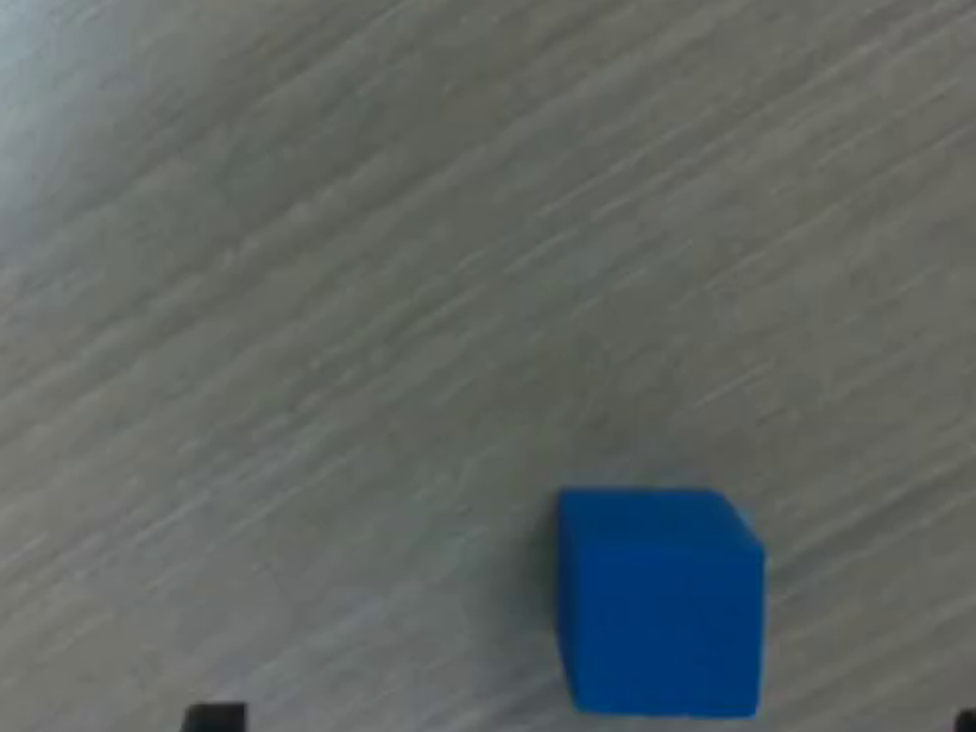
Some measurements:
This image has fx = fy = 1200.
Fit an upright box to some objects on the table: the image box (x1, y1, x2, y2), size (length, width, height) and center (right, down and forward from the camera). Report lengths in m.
- blue cube: [557, 488, 765, 718]; [0.026, 0.022, 0.033]; [0.022, 0.032, 0.182] m

